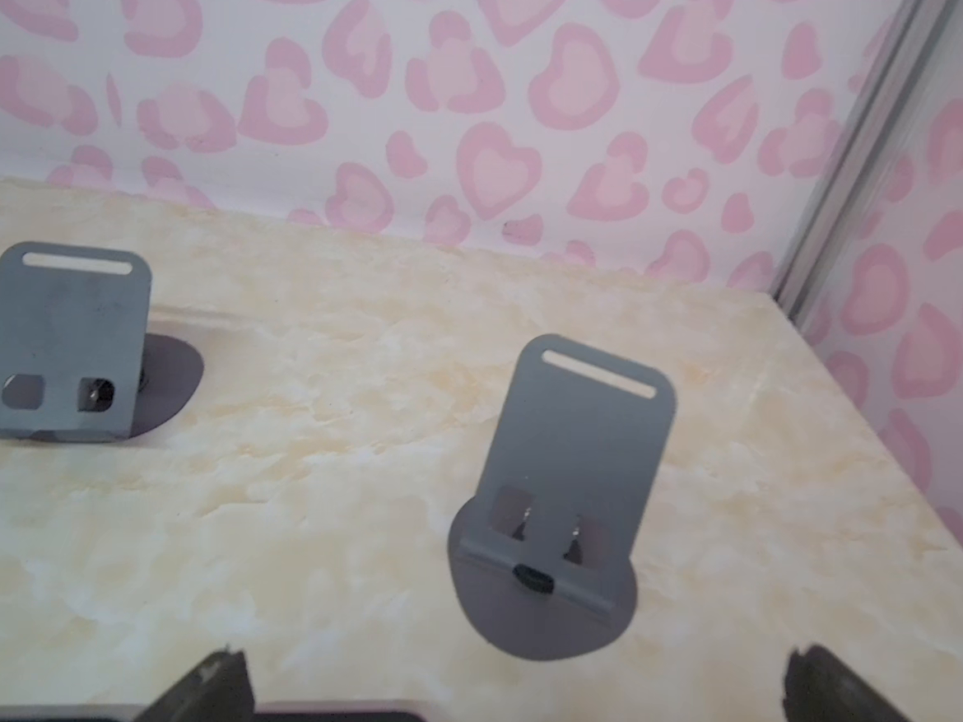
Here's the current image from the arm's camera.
the empty grey stand seen at <570, 486> estimated length - 116 mm
the empty grey stand seen at <570, 486> width, estimated - 58 mm
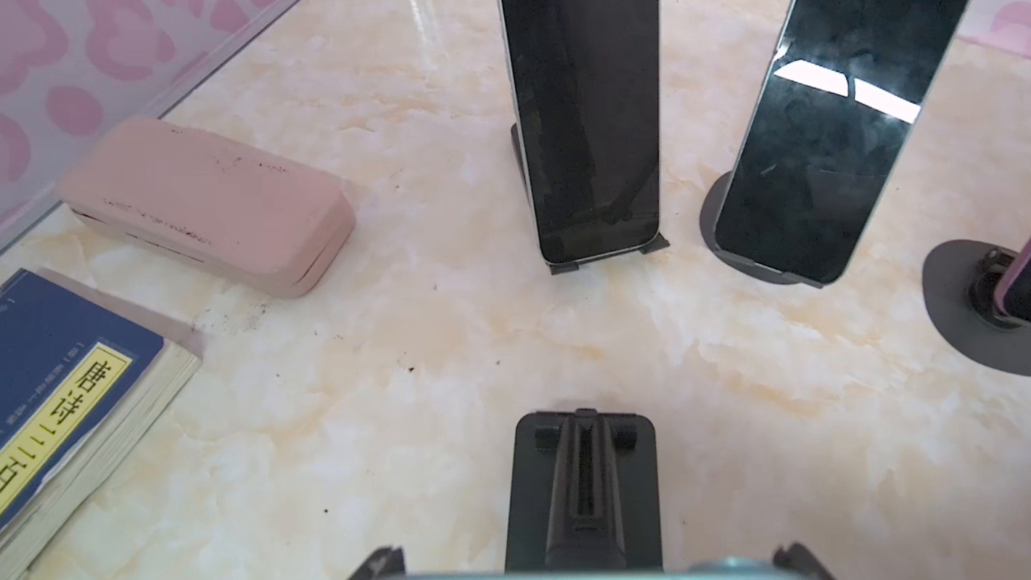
the pink case seen at <208, 202> estimated length - 163 mm
the pink case seen at <208, 202> width, estimated - 76 mm
